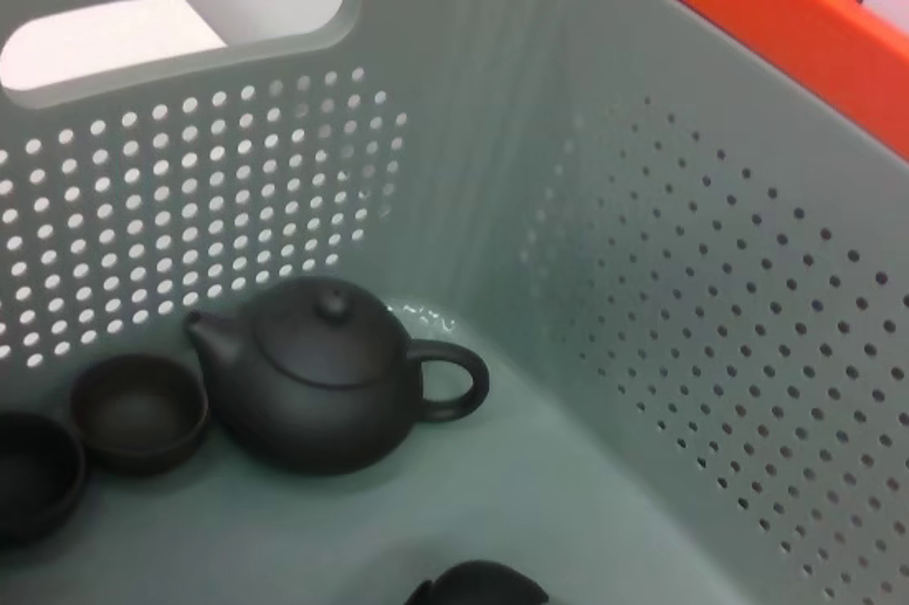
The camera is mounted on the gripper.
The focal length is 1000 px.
Suppose the image is cut in two down the middle and only the right piece is saved. Is the dark teapot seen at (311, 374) in the saved piece?
A: yes
B: no
B
Would the dark teapot be cut away before the middle if you cropped the photo bit by bit from its right side?
A: no
B: yes
A
